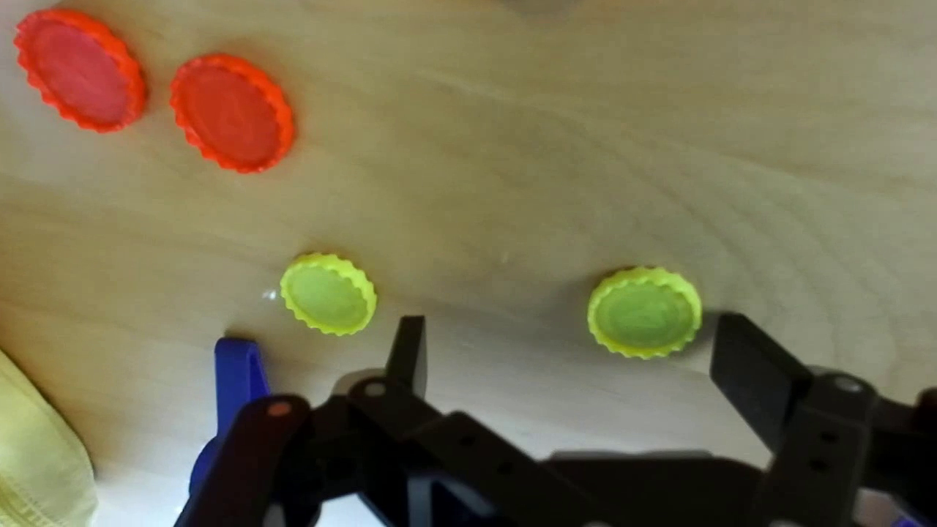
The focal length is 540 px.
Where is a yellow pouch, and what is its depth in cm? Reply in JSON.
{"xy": [47, 476], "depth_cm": 27.0}
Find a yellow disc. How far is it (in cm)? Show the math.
Location: (326, 288)
Endpoints: (283, 274), (373, 313)
Span in pixels = sqrt((373 - 283)^2 + (313 - 274)^2) = 98 px
Actual span: about 3.1 cm
Distance = focal length * actual span / span in pixels = 540 * 3.1 / 98 = 17.1 cm
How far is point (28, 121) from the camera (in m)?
0.16
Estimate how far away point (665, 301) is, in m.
0.15
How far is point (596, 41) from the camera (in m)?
0.12
